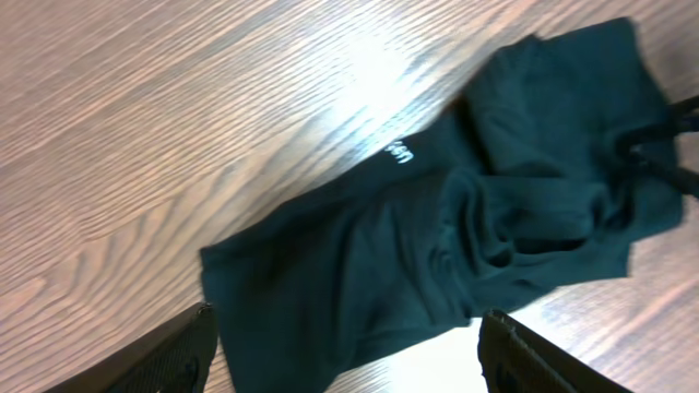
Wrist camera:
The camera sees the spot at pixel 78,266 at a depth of 30 cm.
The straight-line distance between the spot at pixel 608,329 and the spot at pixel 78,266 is 46 cm.
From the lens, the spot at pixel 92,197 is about 29 cm away.
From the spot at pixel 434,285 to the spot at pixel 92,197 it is 29 cm.
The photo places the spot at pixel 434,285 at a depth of 27 cm.
